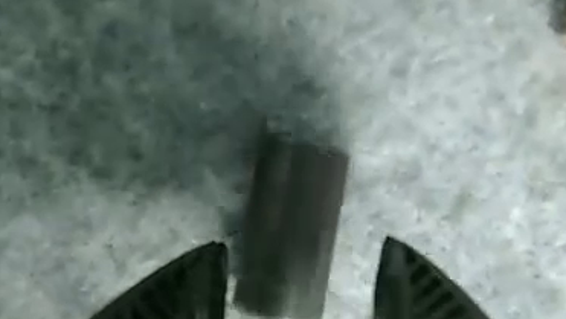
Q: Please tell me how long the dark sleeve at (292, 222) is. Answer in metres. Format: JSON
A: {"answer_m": 0.033}
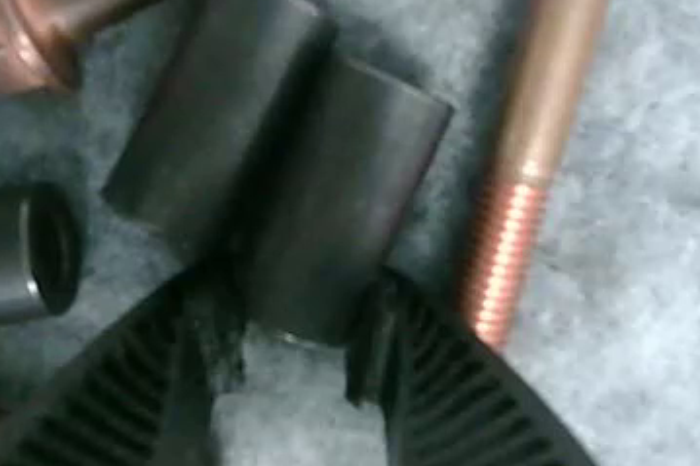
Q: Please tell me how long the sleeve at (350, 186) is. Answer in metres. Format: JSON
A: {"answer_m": 0.038}
